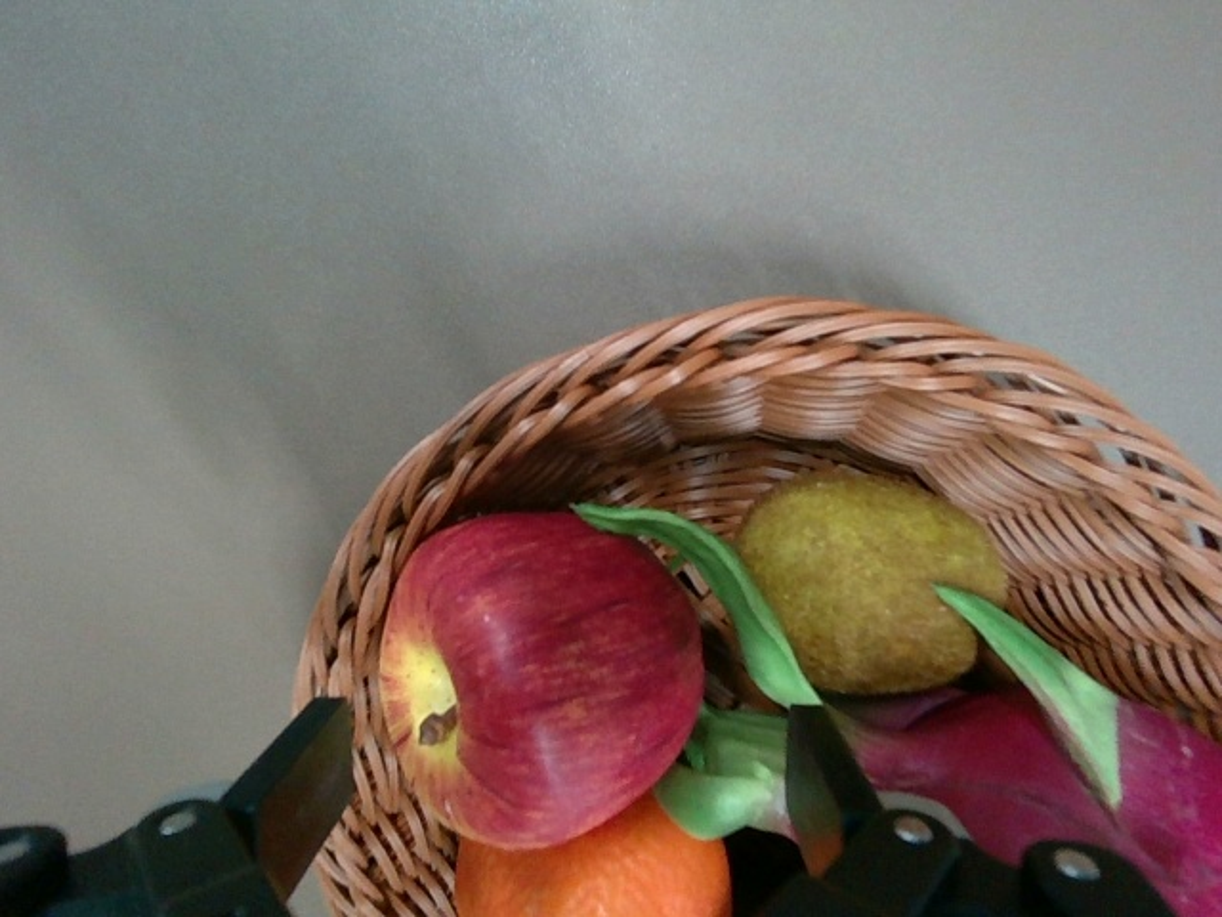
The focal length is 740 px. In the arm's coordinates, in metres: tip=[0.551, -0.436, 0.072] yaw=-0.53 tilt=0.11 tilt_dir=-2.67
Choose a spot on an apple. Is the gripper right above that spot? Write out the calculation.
Apple: at (543, 679)
Where the gripper would land: (570, 746)
Error right in the picture ≈ -0.001 m
Error up in the picture ≈ 0.027 m
Picture right, in the arm's axes = (cos(yaw), sin(yaw)) = (cos(-0.53), sin(-0.53)) = (0.863, -0.506)
Picture up, in the arm's axes = (-sin(yaw), cos(yaw)) = (0.506, 0.863)
Move = error right · picture right + error up · picture up = -0.001 · (0.863, -0.506) + 0.027 · (0.506, 0.863) = (0.013, 0.024) m
Target = tip + move = (0.551, -0.436) + (0.013, 0.024) = (0.564, -0.412) m
Distance to move = √(0.013² + 0.024²) = 0.027 m
Lined up (within 0.02 m)? 0.027 ≥ 0.02, so no
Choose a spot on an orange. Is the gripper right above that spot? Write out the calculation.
Orange: at (594, 862)
Where the gripper would land: (570, 746)
Error right in the picture ≈ 0.005 m
Error up in the picture ≈ -0.028 m
Picture right, in the arm's axes = (cos(yaw), sin(yaw)) = (cos(-0.53), sin(-0.53)) = (0.863, -0.506)
Picture up, in the arm's axes = (-sin(yaw), cos(yaw)) = (0.506, 0.863)
Move = error right · picture right + error up · picture up = 0.005 · (0.863, -0.506) + (-0.028) · (0.506, 0.863) = (-0.010, -0.027) m
Target = tip + move = (0.551, -0.436) + (-0.010, -0.027) = (0.541, -0.463) m
Distance to move = √((-0.010)² + (-0.027)²) = 0.029 m
Lined up (within 0.02 m)? 0.029 ≥ 0.02, so no
